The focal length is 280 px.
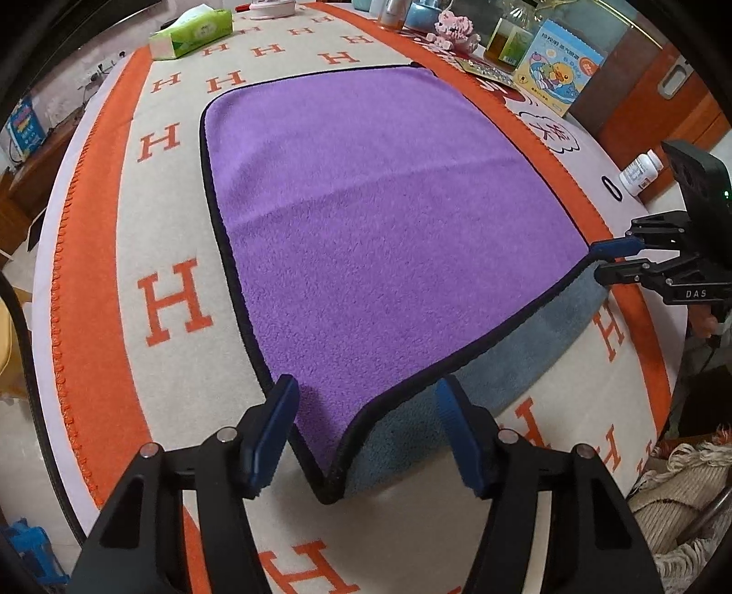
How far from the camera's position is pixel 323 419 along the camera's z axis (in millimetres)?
128

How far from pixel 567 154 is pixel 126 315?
51.2cm

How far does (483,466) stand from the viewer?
6.2cm

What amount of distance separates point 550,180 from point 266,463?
1.105ft

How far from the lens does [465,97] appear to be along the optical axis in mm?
251

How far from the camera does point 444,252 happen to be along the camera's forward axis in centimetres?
16.9

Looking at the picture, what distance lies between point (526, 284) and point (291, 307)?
0.155 meters

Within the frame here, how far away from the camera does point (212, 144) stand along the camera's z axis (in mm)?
169

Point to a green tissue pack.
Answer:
(192, 34)

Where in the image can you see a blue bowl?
(422, 16)

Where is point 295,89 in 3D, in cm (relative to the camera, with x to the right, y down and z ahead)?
(-6.8, -21.6, 20.7)

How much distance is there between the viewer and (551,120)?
0.313m

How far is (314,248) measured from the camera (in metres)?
0.155

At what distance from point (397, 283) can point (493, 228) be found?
0.092 metres

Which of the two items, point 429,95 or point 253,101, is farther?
point 429,95

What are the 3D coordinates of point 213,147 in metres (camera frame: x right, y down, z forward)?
(-0.117, -0.126, 0.168)

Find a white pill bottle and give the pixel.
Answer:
[641,173]

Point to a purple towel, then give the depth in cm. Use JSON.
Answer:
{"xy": [379, 219], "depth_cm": 16.8}

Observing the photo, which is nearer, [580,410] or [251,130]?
[580,410]

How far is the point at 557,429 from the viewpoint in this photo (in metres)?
0.148
